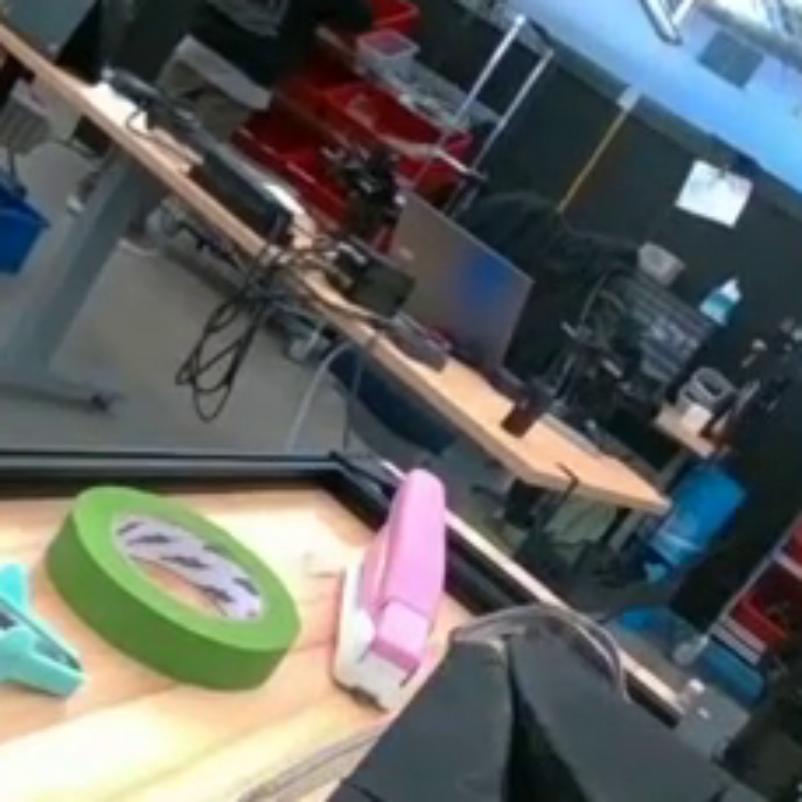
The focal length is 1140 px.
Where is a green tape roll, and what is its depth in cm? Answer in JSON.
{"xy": [131, 530], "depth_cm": 54.4}
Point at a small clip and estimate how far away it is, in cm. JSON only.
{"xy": [15, 649], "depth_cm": 40.9}
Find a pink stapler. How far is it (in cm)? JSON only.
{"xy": [393, 583], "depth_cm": 59.9}
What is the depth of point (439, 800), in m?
0.073
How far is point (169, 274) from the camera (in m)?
4.689
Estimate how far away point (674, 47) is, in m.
5.042
